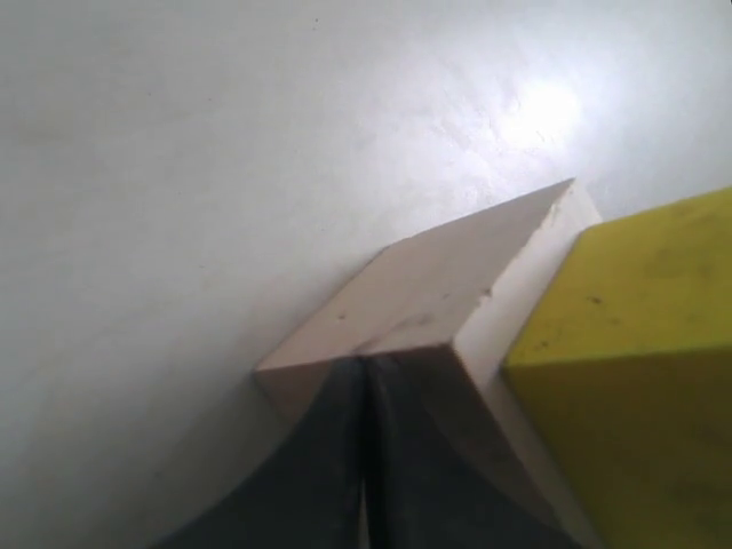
> camera-to-spot at (658, 86) minus camera-to-spot at (542, 335)? [millimeters] Roughly is fine. Spell it out.
three hundred thirty-seven millimetres
> Give me the depth of the spot at (623, 434). [millimeters] Roughly is fine. Spell it out.
one hundred eight millimetres
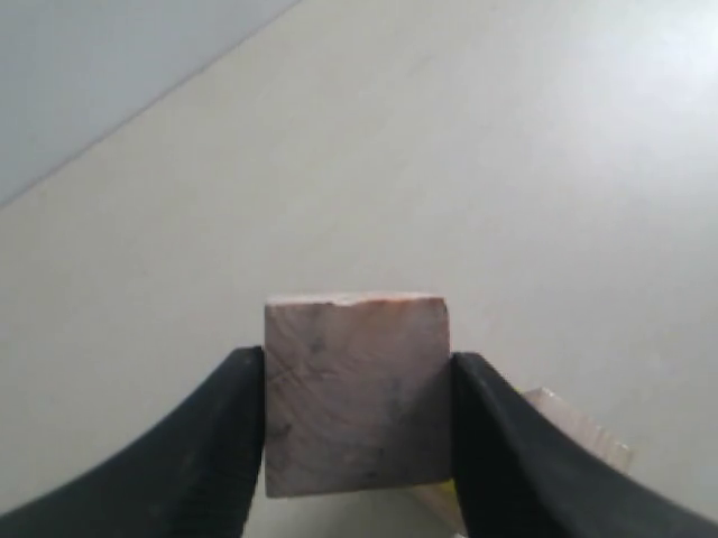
> Give me the depth of the spot at (297, 359). [millimeters] Roughly is fine. Spell it out.
one hundred eleven millimetres
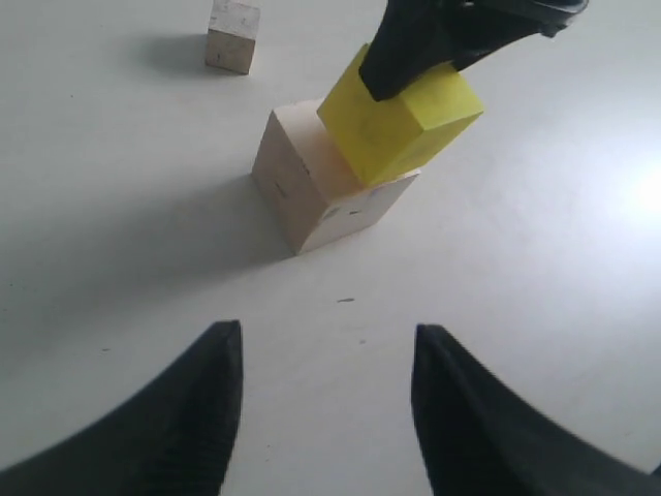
> Give me the depth of the spot at (599, 410). [millimeters] Roughly is fine. Spell it out.
three hundred ninety-eight millimetres
